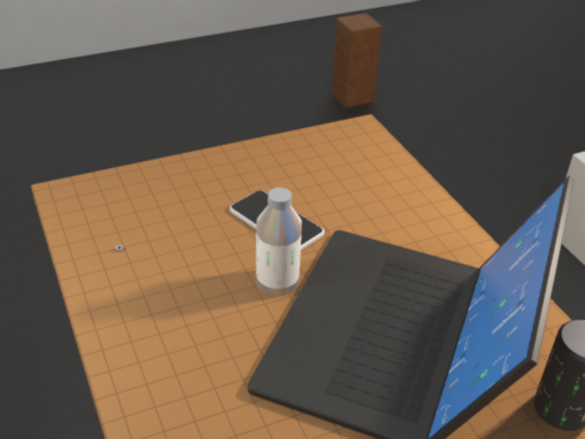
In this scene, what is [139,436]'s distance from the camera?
874 millimetres

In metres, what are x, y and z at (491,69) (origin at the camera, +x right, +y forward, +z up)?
(0.929, 3.630, 0.702)

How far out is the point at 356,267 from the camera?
3.572 feet

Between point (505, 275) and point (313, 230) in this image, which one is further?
point (313, 230)

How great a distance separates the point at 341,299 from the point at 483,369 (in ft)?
0.85

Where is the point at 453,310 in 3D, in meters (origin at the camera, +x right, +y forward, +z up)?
(0.213, 1.027, -0.120)

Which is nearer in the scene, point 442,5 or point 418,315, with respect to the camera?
point 418,315

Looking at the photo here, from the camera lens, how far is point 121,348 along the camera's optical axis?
0.97 meters

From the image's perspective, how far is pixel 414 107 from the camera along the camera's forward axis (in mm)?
3331

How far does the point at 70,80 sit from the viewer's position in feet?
11.22

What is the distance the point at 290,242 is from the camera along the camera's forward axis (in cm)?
100.1

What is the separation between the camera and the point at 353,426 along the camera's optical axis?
2.898ft

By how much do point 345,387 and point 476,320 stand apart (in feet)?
0.60

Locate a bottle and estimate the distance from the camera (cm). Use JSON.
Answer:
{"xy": [278, 245], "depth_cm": 99.8}

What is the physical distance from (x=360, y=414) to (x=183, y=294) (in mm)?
304

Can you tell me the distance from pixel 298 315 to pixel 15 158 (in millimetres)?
2223

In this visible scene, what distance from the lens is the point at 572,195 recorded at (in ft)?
8.33

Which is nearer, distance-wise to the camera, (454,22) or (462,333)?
(462,333)
